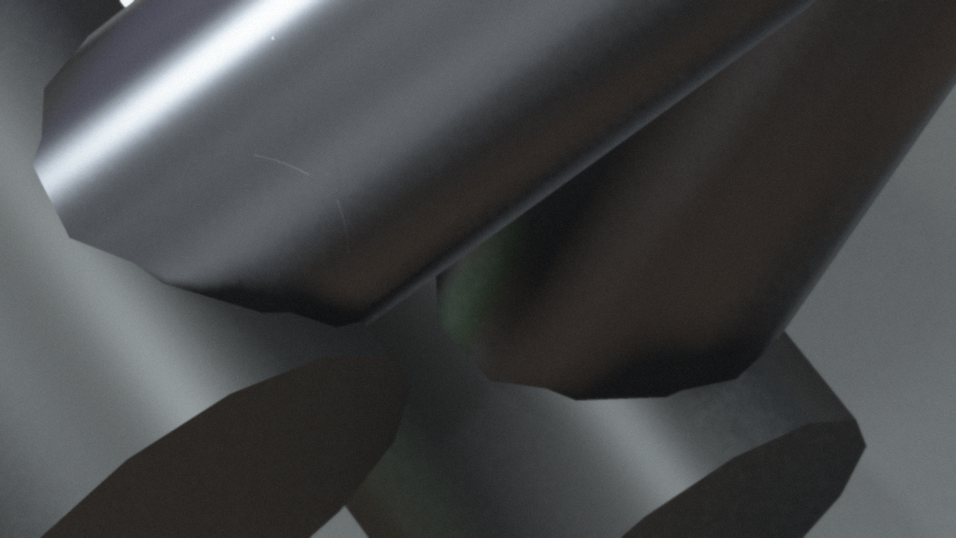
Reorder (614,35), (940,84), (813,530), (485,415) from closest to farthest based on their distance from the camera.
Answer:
(614,35)
(940,84)
(485,415)
(813,530)

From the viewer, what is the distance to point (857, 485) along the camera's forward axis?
961mm

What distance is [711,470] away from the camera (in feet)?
2.476

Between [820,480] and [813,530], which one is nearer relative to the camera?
[820,480]

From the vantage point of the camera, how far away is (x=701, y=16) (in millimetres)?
662

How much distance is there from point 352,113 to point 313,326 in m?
0.046

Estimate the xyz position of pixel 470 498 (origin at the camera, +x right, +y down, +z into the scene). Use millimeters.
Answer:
(-1, 45, 767)

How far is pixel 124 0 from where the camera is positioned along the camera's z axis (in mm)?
896

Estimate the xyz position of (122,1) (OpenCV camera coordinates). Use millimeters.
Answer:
(-81, -61, 895)

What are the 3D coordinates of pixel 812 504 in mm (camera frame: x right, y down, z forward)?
(70, 49, 816)

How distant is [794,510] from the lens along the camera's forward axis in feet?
2.662

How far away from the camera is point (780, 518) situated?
2.657 ft

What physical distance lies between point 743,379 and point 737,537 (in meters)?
0.046

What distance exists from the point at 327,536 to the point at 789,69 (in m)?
0.265

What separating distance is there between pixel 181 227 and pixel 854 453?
0.596 ft

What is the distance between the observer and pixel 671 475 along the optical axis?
2.475 ft

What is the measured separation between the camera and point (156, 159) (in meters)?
0.685

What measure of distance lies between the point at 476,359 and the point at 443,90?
0.111 metres

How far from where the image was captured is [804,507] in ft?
2.672

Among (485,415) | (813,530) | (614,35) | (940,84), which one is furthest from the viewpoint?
(813,530)

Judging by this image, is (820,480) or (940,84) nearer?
(940,84)

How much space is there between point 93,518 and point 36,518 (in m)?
0.012
